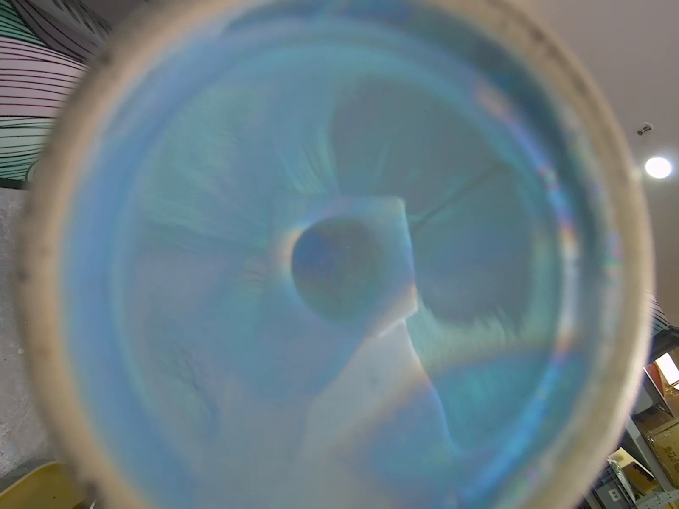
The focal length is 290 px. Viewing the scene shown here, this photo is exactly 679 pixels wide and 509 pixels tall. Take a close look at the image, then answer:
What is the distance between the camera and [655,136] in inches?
59.07

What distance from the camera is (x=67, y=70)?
44.6cm

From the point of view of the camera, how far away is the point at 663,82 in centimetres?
135.1

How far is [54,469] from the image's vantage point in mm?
325

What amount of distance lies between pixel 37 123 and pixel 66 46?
0.475ft

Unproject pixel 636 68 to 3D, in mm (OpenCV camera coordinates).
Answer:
(1425, -831, 1350)

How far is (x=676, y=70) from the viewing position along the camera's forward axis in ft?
4.30

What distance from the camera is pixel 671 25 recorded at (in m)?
1.23

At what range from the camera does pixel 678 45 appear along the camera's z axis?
1260mm

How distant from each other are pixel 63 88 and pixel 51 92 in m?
0.02

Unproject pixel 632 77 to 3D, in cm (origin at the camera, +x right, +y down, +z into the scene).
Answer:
(143.2, -80.6, 137.6)

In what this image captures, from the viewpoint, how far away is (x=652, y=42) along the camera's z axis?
1.28 m

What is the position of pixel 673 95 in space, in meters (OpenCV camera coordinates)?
(1.635, -0.729, 1.371)

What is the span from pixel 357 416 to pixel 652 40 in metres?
2.04

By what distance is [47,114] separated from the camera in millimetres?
482
